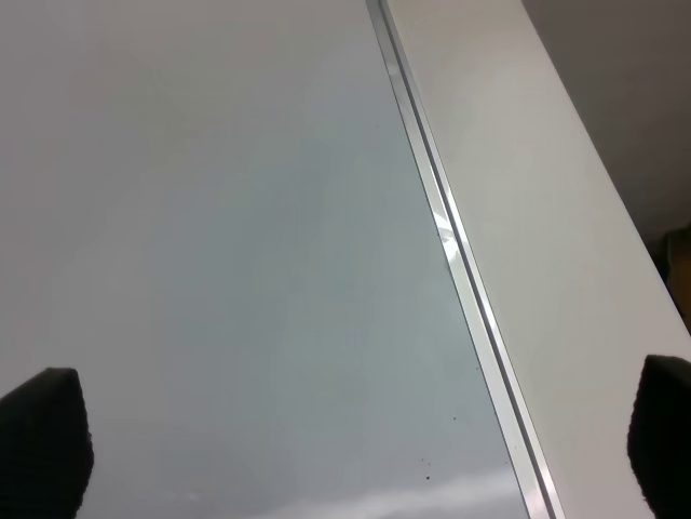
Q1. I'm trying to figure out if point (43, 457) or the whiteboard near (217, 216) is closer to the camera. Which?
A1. point (43, 457)

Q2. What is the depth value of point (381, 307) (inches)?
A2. 16

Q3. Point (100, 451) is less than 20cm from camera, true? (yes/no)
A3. no

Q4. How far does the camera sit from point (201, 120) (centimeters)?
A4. 50

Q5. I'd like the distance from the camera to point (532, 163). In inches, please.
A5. 19

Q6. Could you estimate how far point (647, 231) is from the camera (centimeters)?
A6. 131

